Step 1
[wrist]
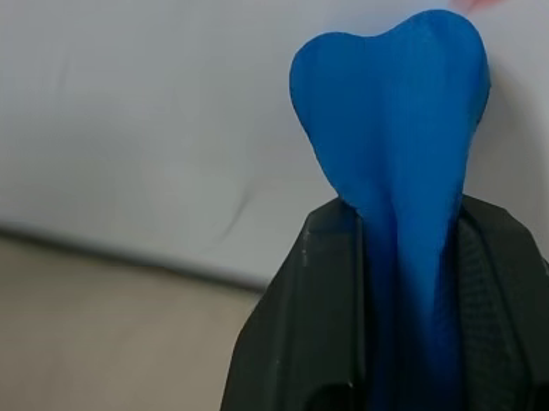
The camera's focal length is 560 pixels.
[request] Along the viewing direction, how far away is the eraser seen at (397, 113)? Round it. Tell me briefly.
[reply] Close to 9 cm.
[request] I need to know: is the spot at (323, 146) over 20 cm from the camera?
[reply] no
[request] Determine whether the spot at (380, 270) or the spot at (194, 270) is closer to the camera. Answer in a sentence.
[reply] The spot at (380, 270) is nearer the lens.
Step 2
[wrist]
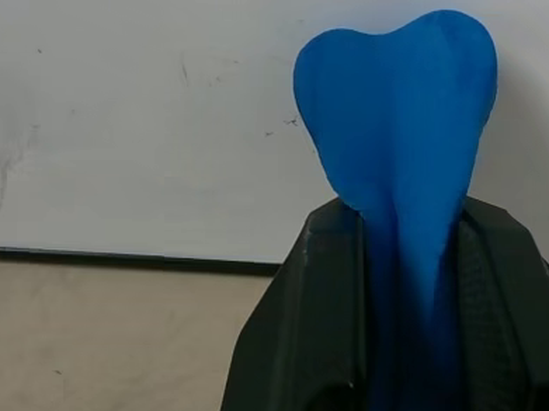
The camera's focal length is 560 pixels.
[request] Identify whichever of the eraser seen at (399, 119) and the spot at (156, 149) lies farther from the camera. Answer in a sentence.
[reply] The spot at (156, 149) is further.
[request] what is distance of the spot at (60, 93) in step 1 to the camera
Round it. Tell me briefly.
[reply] Maybe 13 cm.
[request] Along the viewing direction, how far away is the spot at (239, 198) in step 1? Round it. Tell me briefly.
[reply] Looks like 13 cm.
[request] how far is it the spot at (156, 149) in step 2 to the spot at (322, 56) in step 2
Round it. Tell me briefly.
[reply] About 6 cm apart.
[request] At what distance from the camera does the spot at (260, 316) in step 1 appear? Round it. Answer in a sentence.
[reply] That's 7 cm.
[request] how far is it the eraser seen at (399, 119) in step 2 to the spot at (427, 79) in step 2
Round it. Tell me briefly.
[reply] Straight line: 1 cm.
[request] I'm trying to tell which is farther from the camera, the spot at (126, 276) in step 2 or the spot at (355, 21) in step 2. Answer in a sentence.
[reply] The spot at (126, 276) in step 2 is deeper.
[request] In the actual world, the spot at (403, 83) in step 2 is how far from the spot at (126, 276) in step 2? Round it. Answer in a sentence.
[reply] I get 11 cm.
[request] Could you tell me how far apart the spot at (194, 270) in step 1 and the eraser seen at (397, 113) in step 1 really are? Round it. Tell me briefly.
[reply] Straight line: 8 cm.
